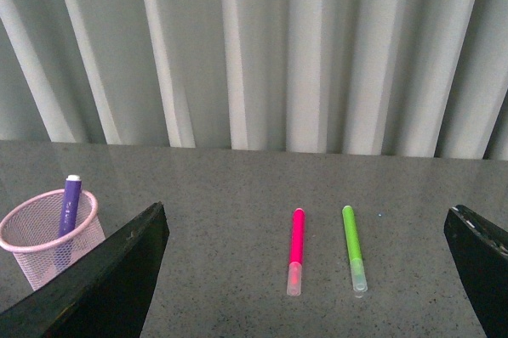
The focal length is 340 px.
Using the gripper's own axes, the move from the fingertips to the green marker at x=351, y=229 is 0.095 m to the right, 0.262 m down and 0.254 m forward.
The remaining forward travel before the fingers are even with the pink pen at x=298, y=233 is 0.246 m.
